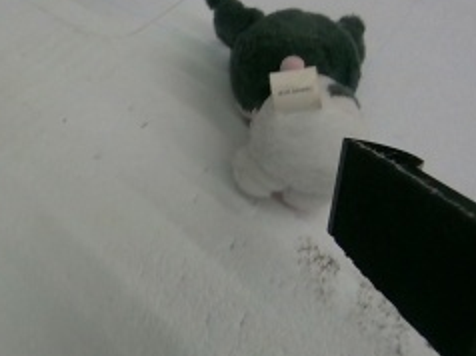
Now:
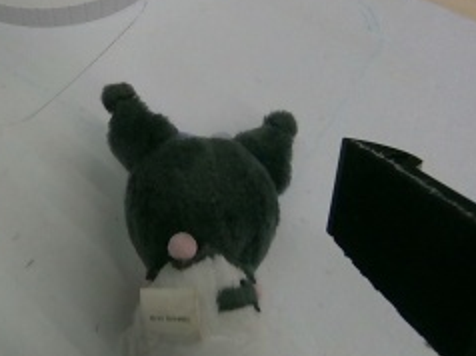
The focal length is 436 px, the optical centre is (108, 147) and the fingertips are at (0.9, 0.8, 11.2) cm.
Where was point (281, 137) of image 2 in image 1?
[353, 29]
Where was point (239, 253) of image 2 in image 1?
[335, 75]
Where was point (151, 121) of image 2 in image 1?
[248, 11]
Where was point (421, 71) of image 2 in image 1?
[459, 11]
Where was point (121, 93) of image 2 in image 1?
out of view
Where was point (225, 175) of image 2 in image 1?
[320, 24]
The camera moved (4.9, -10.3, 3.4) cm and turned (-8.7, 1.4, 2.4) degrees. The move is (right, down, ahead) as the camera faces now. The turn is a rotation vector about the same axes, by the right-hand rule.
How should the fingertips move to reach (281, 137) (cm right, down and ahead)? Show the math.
Match in image 1: (353, 29)
Lens distortion: small
Without the rotation = (353, 29) rotated by (8.7, -1.4, -2.4) degrees = (346, -54)
Parallax in y = -54 - 137 = -191 px
Pixels from centre = -54 - 147 = -201 px
Depth = (focal length × move down - pixels from centre × move ahead) / parallax = (436 × (-10.3) - (-201) × 3.4) / (-191) = (-4490.8 - (-683.4)) / (-191) = -3807.4 / (-191) = 19.9 cm
Right of the camera = (x - centre x) × depth / focal length = (281 - 108) × 19.9 / 436 = 7.9 cm
Down from the camera = (y - centre y) × depth / focal length = (137 - 147) × 19.9 / 436 = -0.5 cm
From the fingertips = (right, down, depth) - fingertips = (7.9, -0.5, 19.9) - (0.9, 0.8, 11.2) = (7.0, -1.3, 8.7) cm
Between the fingers? no
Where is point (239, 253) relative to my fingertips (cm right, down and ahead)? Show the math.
Match in image 1: (335, 75)
Lens distortion: small
Without the rotation = (335, 75) rotated by (8.7, -1.4, -2.4) degrees = (325, -4)
Parallax in y = -4 - 253 = -257 px
Pixels from centre = -4 - 147 = -151 px
Depth = (focal length × move down - pixels from centre × move ahead) / parallax = (436 × (-10.3) - (-151) × 3.4) / (-257) = (-4490.8 - (-513.4)) / (-257) = -3977.4 / (-257) = 15.5 cm
Right of the camera = (x - centre x) × depth / focal length = (239 - 108) × 15.5 / 436 = 4.7 cm
Down from the camera = (y - centre y) × depth / focal length = (253 - 147) × 15.5 / 436 = 3.8 cm
From the fingertips = (right, down, depth) - fingertips = (4.7, 3.8, 15.5) - (0.9, 0.8, 11.2) = (3.8, 3.0, 4.3) cm
Between the fingers? no
